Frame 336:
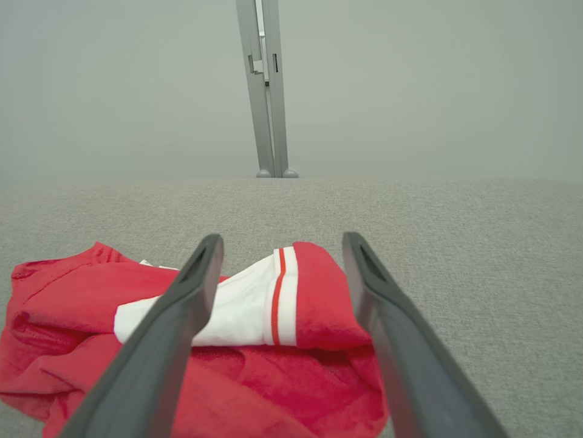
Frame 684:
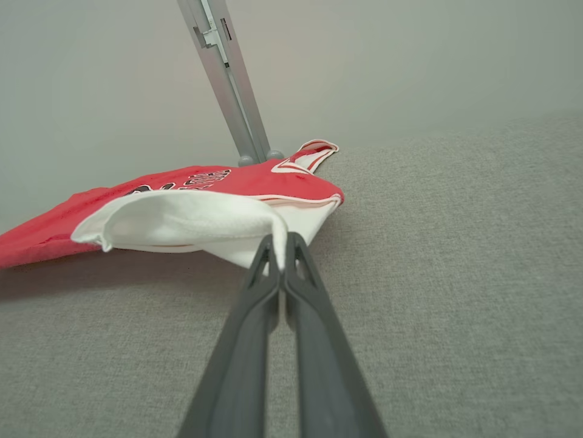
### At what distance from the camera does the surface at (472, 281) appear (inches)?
7.2 inches.

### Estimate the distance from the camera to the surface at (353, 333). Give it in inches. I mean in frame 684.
6.8 inches.

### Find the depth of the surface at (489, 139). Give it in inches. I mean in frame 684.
11.8 inches.

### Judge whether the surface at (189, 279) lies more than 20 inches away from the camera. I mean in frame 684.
Nope.

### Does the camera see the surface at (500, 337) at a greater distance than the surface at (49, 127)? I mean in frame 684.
Nope.

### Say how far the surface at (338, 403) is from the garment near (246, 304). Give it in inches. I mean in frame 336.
2.8 inches.

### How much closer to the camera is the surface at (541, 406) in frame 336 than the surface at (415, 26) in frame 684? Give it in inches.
12.3 inches.

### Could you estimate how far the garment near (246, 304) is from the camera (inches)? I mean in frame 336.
6.9 inches.

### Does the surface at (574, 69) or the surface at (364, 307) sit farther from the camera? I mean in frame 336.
The surface at (574, 69).

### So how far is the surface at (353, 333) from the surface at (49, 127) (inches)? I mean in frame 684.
33.6 inches.

